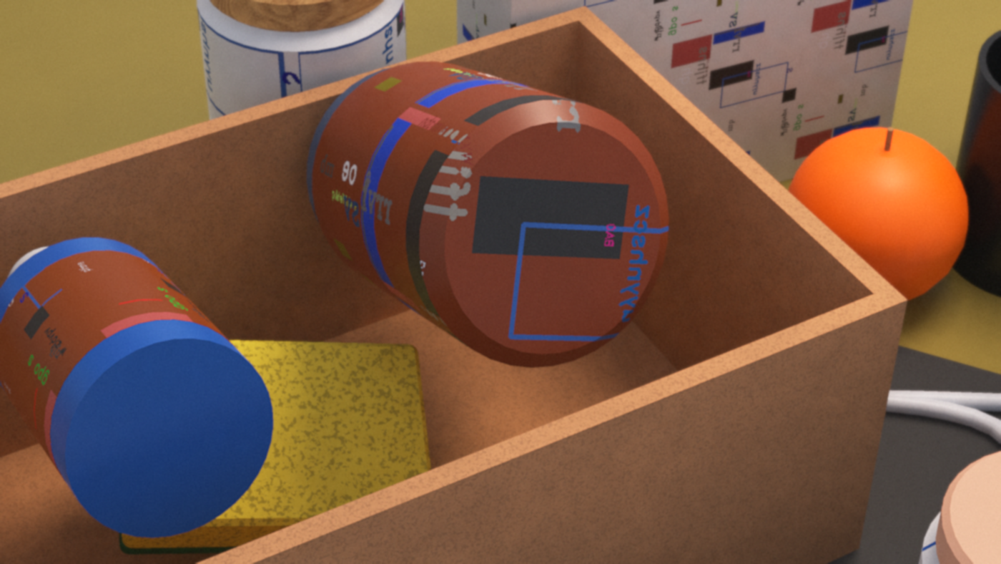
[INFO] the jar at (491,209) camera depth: 58.5 cm
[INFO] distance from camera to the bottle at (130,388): 54.5 cm
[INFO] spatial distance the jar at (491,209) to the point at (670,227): 16.0 cm
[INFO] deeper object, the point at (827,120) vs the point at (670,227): The point at (827,120)
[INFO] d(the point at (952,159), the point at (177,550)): 41.5 cm
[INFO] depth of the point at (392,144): 62.3 cm
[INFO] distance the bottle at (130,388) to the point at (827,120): 40.8 cm
